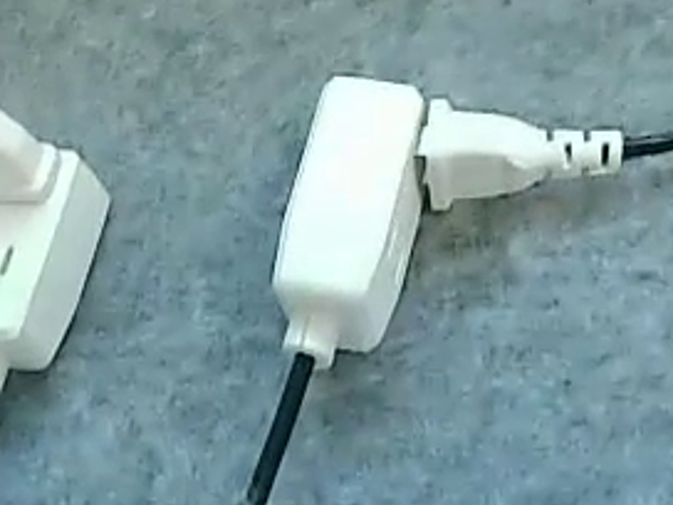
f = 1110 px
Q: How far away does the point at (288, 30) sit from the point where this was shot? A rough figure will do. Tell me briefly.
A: Depth: 226 millimetres.
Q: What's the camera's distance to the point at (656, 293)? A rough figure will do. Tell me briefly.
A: Roughly 189 millimetres from the viewpoint.
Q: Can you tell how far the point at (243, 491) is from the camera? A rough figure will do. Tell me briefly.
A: 194 millimetres, roughly.
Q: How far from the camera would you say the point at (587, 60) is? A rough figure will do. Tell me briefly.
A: Close to 207 millimetres.
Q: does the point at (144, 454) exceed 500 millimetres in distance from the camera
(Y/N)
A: N.
